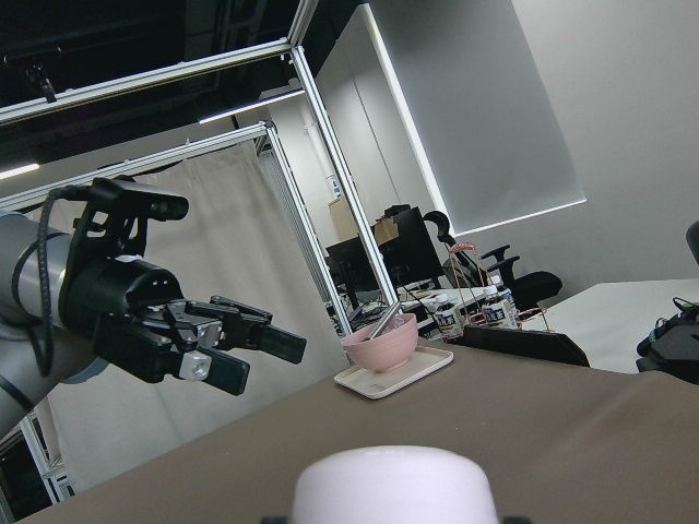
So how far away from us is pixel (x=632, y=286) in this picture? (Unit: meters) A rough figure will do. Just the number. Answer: 1.52
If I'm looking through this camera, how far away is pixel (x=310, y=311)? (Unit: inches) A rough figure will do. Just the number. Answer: 80
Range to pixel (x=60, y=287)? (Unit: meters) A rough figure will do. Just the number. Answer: 0.40
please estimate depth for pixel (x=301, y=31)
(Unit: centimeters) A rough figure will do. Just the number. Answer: 141
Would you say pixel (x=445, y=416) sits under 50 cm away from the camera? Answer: No
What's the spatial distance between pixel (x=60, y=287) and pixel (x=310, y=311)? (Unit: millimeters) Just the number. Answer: 1646
